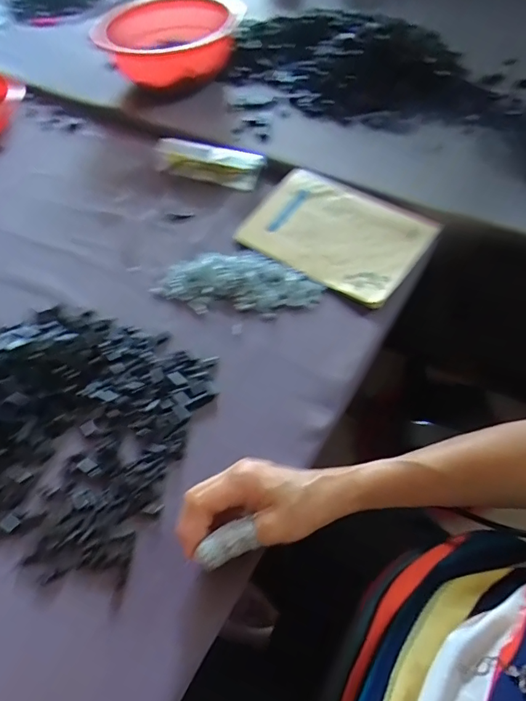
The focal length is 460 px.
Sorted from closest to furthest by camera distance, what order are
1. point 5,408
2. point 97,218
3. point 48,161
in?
point 5,408, point 97,218, point 48,161

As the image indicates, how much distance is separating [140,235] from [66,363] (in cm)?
21.6

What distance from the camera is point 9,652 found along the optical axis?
1.137 feet

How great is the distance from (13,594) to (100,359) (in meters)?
0.221

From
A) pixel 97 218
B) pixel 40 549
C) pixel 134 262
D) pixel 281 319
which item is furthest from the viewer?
pixel 97 218

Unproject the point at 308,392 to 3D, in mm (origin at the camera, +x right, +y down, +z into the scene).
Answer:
(46, 42, 463)

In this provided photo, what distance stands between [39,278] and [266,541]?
1.437 feet

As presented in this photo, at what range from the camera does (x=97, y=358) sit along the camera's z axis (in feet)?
1.592

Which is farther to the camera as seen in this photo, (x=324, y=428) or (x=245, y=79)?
(x=245, y=79)

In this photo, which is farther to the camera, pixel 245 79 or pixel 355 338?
pixel 245 79

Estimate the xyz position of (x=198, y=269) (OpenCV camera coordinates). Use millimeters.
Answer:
(-77, -97, 550)

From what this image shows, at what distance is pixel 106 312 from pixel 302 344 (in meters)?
0.232

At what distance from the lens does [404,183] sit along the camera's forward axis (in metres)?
0.787

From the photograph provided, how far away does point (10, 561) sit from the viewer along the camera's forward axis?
381 mm

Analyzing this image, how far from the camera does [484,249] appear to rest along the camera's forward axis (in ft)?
1.780

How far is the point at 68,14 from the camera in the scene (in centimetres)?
113.9

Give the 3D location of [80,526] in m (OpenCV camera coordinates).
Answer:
(-0.154, 0.149, 0.390)

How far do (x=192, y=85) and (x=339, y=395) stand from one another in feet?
2.008

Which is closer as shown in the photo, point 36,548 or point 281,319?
point 36,548

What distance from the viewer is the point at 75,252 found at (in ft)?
1.994

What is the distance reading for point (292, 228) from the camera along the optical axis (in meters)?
0.575

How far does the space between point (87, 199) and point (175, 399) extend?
39.0 cm

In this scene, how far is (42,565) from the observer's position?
37.7 centimetres
